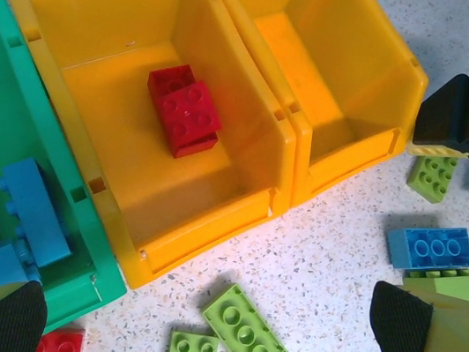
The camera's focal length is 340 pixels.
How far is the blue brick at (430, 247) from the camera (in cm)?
28.1
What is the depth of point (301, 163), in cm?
21.7
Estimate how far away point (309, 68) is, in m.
0.32
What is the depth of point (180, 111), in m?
0.21
